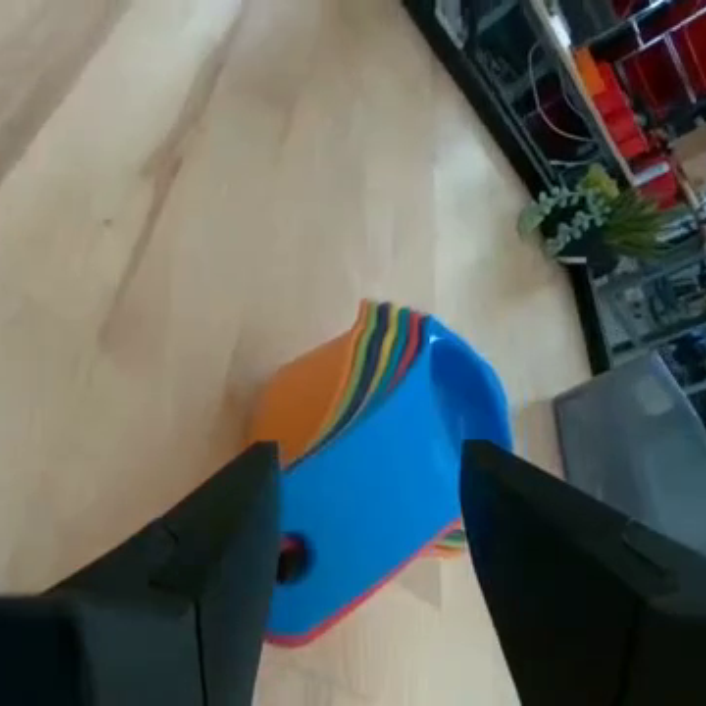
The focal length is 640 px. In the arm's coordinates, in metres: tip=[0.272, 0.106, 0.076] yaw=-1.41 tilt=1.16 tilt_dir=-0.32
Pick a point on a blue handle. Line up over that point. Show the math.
Blue handle: at (324, 587)
Going straight down, the gripper lands at: (91, 564)
Gap right in the image ≈ 0.019 m
Gap up in the image ≈ -0.012 m
Image right, in the arm's axes = (cos(yaw), sin(yaw)) = (cos(-1.41), sin(-1.41)) = (0.160, -0.987)
Image up, in the arm's axes = (-sin(yaw), cos(yaw)) = (0.987, 0.160)
Move = gap right × image right + gap up × image up = 0.019 × (0.160, -0.987) + (-0.012) × (0.987, 0.160) = (-0.009, -0.021) m
New position = tip + move = (0.272, 0.106) + (-0.009, -0.021) = (0.263, 0.085) m
Length of the move = √((-0.009)² + (-0.021)²) = 0.023 m
Lined up already (within 0.02 m)? 0.023 ≥ 0.02, so no
